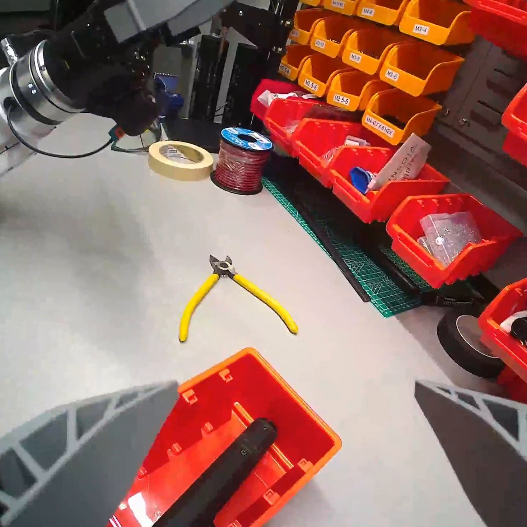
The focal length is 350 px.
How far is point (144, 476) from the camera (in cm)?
24.9
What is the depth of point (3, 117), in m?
0.27
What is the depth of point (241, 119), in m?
0.78
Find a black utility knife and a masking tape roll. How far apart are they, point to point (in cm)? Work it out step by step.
Black utility knife: pixel (186, 521), depth: about 18.6 cm
Masking tape roll: pixel (174, 159), depth: about 61.3 cm
Difference across the image: about 40.3 cm
Depth difference = 61.3 - 18.6 = 42.7 cm
Straight-line distance = sqrt(difference across the image^2 + depth difference^2) = sqrt(40.3^2 + 42.7^2) = 58.7 cm
